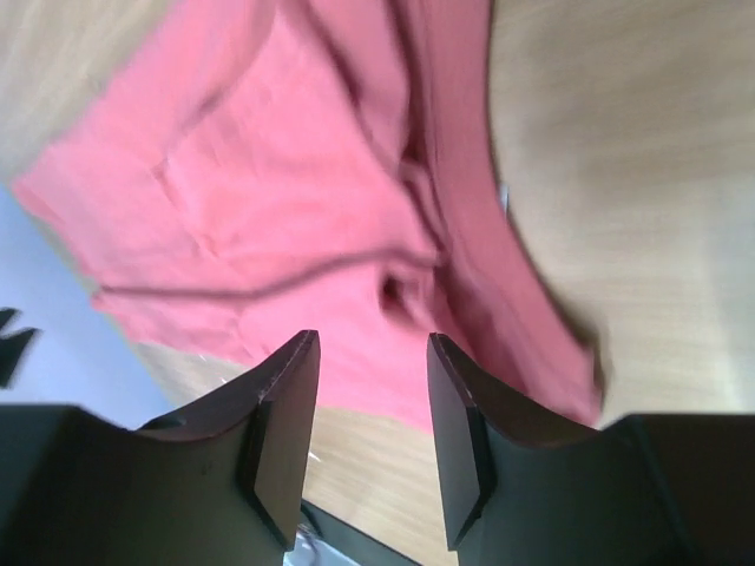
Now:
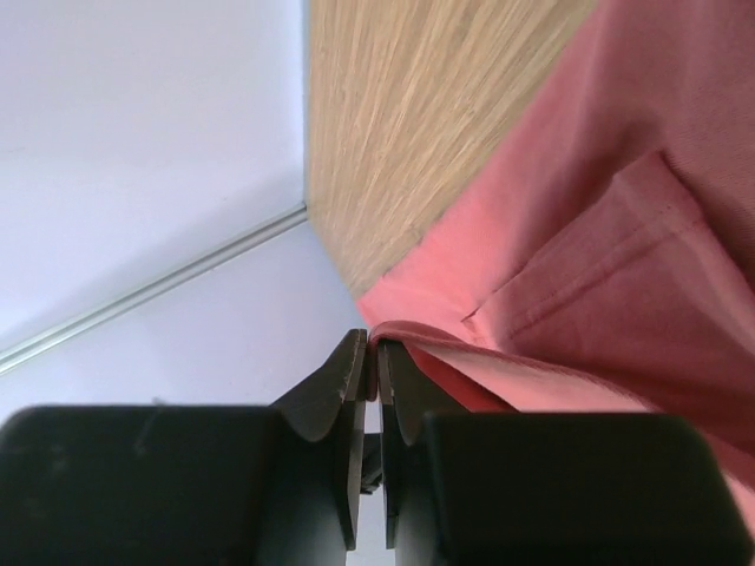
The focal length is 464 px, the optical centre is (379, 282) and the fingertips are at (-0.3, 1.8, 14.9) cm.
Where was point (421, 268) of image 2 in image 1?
[104, 124]
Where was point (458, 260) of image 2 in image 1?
[148, 108]
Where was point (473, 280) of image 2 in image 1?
[165, 128]
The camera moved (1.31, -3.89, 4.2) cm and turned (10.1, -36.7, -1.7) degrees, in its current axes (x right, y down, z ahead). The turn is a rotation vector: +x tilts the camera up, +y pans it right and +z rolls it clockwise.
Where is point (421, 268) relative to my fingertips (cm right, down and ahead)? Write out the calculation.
In image 1: (104, 124)
Lens distortion: small
Corrected for the turn = (104, 124) rotated by (-10.1, 36.7, 1.7) degrees = (435, 225)
Parallax in y = 225 - 268 = -43 px
Pixels from centre = 225 - 282 = -57 px
Depth = (focal length * move down - pixels from centre * move ahead) / parallax = (464 * (-3.89) - (-57) * 4.2) / (-43) = (-1804.96 - (-239.4)) / (-43) = -1565.56 / (-43) = 36.4 cm
Right of the camera = (x - centre x) * depth / focal length = (421 - 379) * 36.4 / 464 = 3.3 cm
Down from the camera = (y - centre y) * depth / focal length = (268 - 282) * 36.4 / 464 = -1.1 cm
Offset = (right, down, depth) - fingertips = (3.3, -1.1, 36.4) - (-0.3, 1.8, 14.9) = (3.6, -2.9, 21.5) cm
Between the fingers? no
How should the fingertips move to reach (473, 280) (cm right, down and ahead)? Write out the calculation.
In image 1: (165, 128)
Lens distortion: small
Corrected for the turn = (165, 128) rotated by (-10.1, 36.7, 1.7) degrees = (483, 223)
Parallax in y = 223 - 280 = -57 px
Pixels from centre = 223 - 282 = -59 px
Depth = (focal length * move down - pixels from centre * move ahead) / parallax = (464 * (-3.89) - (-59) * 4.2) / (-57) = (-1804.96 - (-247.8)) / (-57) = -1557.16 / (-57) = 27.3 cm
Right of the camera = (x - centre x) * depth / focal length = (473 - 379) * 27.3 / 464 = 5.5 cm
Down from the camera = (y - centre y) * depth / focal length = (280 - 282) * 27.3 / 464 = -0.1 cm
Offset = (right, down, depth) - fingertips = (5.5, -0.1, 27.3) - (-0.3, 1.8, 14.9) = (5.8, -1.9, 12.4) cm
Between the fingers? no
